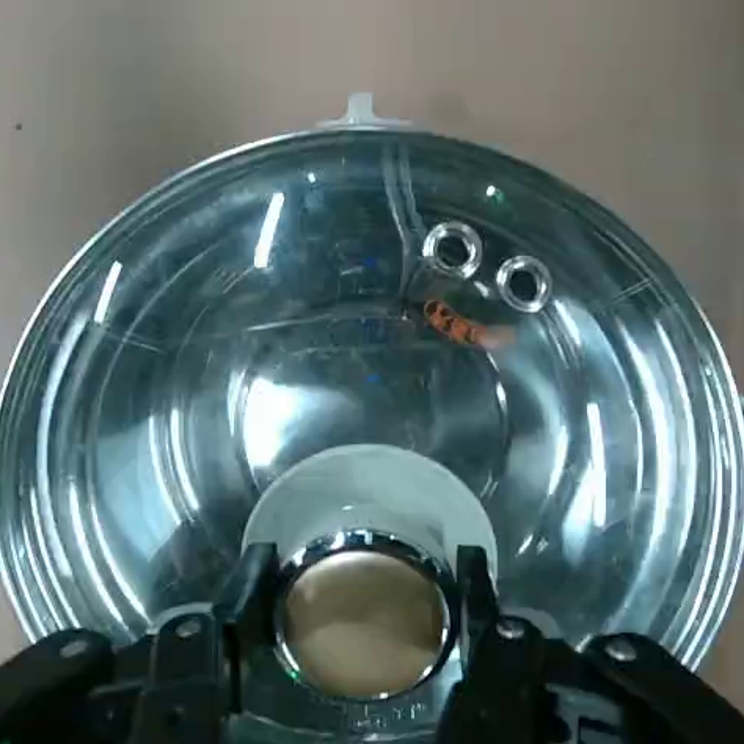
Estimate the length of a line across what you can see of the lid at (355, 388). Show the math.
Physical size ≈ 24.0 cm
Opposite edges: (10, 373), (736, 405)
Size in the image = sqrt((736 - 10)^2 + (405 - 373)^2) = 727 px
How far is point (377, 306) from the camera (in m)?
0.287
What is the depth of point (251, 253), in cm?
24.2
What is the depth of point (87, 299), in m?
0.202
